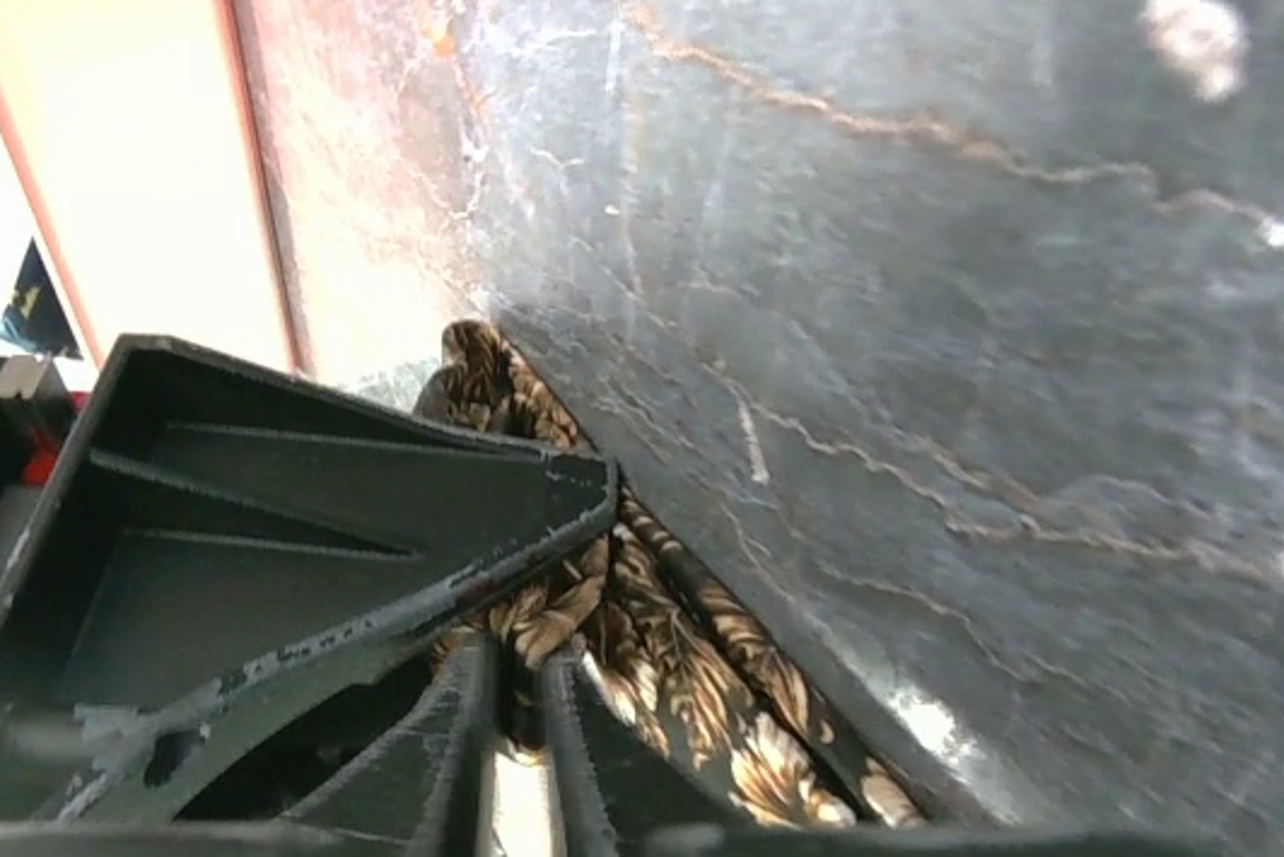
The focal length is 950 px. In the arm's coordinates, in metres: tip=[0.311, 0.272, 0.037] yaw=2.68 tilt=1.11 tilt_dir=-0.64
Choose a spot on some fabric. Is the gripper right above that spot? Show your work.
Fabric: at (696, 677)
Spot straight below the gripper: (521, 655)
Error right in the picture ~ 0.020 m
Error up in the picture ~ 0.005 m, ignoring height (the point only appears below the landing spot because of the viewpoint)
Picture right, in the arm's axes = (cos(yaw), sin(yaw)) = (cos(2.68), sin(2.68)) = (-0.895, 0.445)
Picture up, in the arm's axes = (-sin(yaw), cos(yaw)) = (-0.445, -0.895)
Move = error right * picture right + error up * picture up = 0.020 * (-0.895, 0.445) + 0.005 * (-0.445, -0.895) = (-0.020, 0.004) m
Goal = tip + move = (0.311, 0.272) + (-0.020, 0.004) = (0.291, 0.276) m
Length of the move = sqrt((-0.020)**2 + 0.004**2) = 0.02040 m
Lined up (within 0.02 m)? 0.02040 >= 0.02, so no
